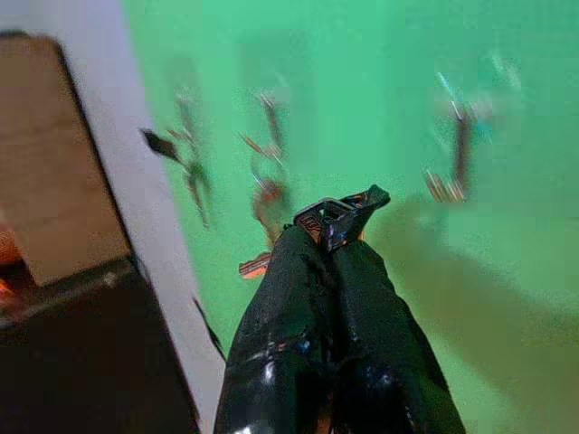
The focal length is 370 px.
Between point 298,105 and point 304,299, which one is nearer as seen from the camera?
point 304,299

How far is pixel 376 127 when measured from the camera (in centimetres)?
11.8

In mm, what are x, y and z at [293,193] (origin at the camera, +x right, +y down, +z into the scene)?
(2, -10, 174)

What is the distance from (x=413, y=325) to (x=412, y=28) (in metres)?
0.08

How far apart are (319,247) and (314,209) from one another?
1.7 centimetres

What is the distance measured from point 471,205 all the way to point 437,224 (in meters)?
0.01

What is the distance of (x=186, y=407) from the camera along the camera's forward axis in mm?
888

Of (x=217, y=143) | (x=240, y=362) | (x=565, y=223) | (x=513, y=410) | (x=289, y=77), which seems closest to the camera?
(x=240, y=362)

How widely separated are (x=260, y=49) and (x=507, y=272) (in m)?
0.13

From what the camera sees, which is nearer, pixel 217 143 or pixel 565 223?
pixel 565 223

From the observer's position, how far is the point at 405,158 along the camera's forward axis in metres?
0.11

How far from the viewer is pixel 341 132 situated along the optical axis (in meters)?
0.13

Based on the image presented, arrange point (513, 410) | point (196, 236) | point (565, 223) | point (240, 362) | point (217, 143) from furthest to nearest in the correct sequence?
point (196, 236), point (217, 143), point (513, 410), point (565, 223), point (240, 362)

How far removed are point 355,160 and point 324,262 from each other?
0.06 metres

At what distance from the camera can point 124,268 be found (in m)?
0.75

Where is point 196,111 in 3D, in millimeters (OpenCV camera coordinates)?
(-59, -65, 236)

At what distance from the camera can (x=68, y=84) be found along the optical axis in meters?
0.64

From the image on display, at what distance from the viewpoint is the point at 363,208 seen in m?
0.10

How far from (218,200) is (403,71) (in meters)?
0.18

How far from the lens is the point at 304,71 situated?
0.14 metres

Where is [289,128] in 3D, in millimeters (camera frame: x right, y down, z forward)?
(1, -36, 158)

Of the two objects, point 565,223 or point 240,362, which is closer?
point 240,362

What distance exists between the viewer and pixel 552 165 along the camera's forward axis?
8.3 centimetres
